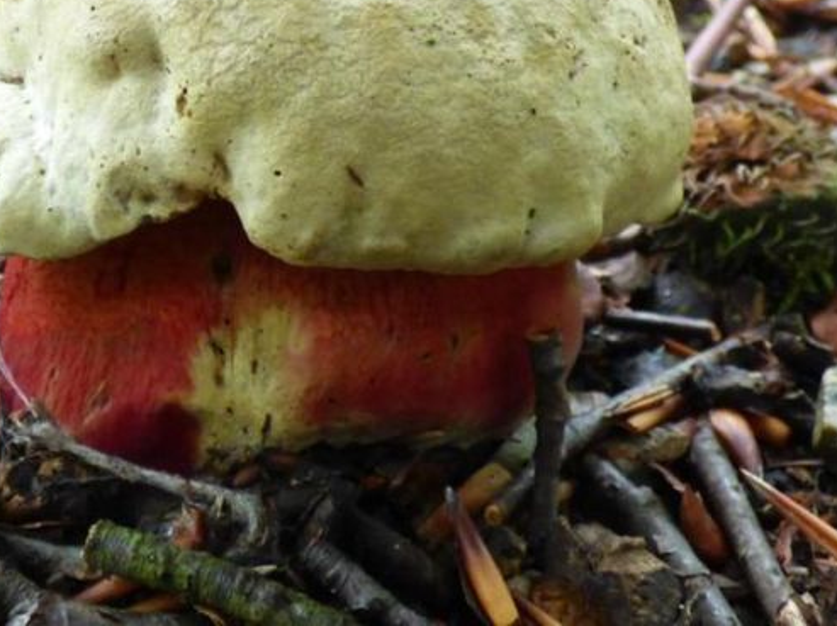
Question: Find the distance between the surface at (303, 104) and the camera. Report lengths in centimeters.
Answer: 24.4

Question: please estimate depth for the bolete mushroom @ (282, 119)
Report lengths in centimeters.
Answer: 24.4

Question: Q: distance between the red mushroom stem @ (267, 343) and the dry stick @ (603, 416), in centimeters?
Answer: 6.5

